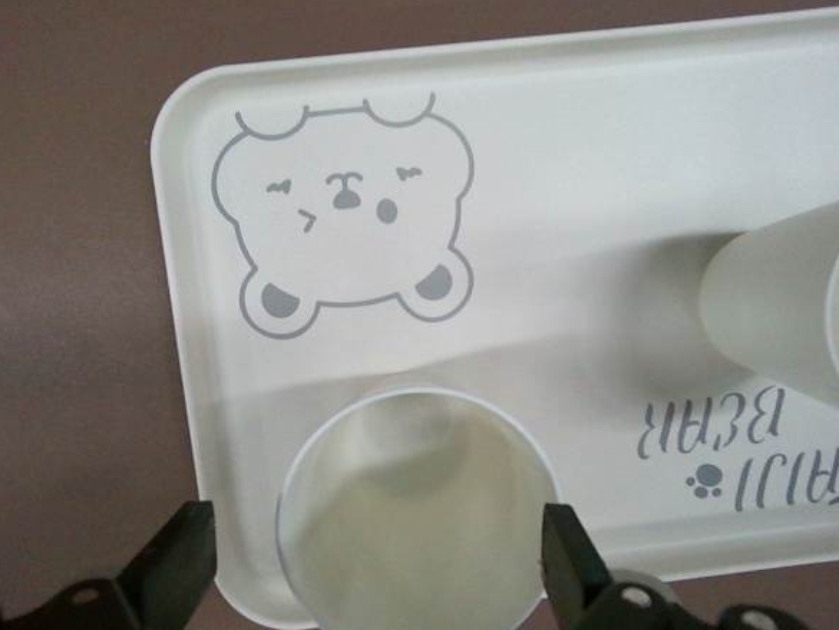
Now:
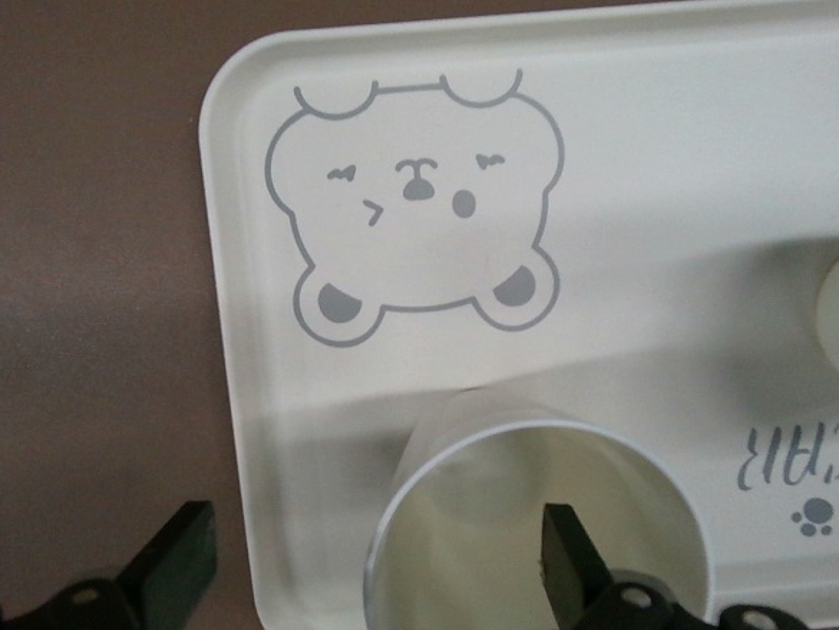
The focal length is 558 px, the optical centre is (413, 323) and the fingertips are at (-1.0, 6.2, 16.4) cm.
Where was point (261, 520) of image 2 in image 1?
[215, 496]
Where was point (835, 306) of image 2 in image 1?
[716, 293]
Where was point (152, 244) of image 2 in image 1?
[114, 252]
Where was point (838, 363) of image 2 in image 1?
[720, 344]
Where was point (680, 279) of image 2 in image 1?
[580, 273]
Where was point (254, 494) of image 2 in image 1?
[208, 474]
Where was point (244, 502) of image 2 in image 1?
[199, 482]
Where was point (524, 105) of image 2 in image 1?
[437, 124]
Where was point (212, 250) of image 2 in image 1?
[165, 257]
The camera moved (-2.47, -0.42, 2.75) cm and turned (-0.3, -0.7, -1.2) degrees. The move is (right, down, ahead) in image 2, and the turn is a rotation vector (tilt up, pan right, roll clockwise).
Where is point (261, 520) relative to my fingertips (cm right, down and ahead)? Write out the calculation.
Same point in image 1: (215, 496)
Lens distortion: small
Without the rotation = (215, 496) rotated by (0.3, 0.7, 1.2) degrees = (219, 488)
Shift in x = 219 - 261 = -42 px
Pixels from centre = 219 - 413 = -194 px
Depth = (focal length * move right - pixels from centre * move ahead) / shift = (558 * (-2.47) - (-194) * 2.75) / (-42) = (-1378.26 - (-533.5)) / (-42) = -844.76 / (-42) = 20.1 cm
Right of the camera = (x - centre x) * depth / focal length = (261 - 413) * 20.1 / 558 = -5.5 cm
Down from the camera = (y - centre y) * depth / focal length = (520 - 323) * 20.1 / 558 = 7.1 cm
Offset = (right, down, depth) - fingertips = (-5.5, 7.1, 20.1) - (-1.0, 6.2, 16.4) = (-4.5, 0.9, 3.7) cm
Between the fingers? no
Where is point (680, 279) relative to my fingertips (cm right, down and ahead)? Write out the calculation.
Same point in image 1: (580, 273)
Lens distortion: small
Without the rotation = (580, 273) rotated by (0.3, 0.7, 1.2) degrees = (589, 273)
Shift in x = 589 - 680 = -91 px
Pixels from centre = 589 - 413 = 176 px
Depth = (focal length * move right - pixels from centre * move ahead) / shift = (558 * (-2.47) - 176 * 2.75) / (-91) = (-1378.26 - 484) / (-91) = -1862.26 / (-91) = 20.5 cm
Right of the camera = (x - centre x) * depth / focal length = (680 - 413) * 20.5 / 558 = 9.8 cm
Down from the camera = (y - centre y) * depth / focal length = (279 - 323) * 20.5 / 558 = -1.6 cm
Offset = (right, down, depth) - fingertips = (9.8, -1.6, 20.5) - (-1.0, 6.2, 16.4) = (10.8, -7.8, 4.1) cm
Between the fingers? no
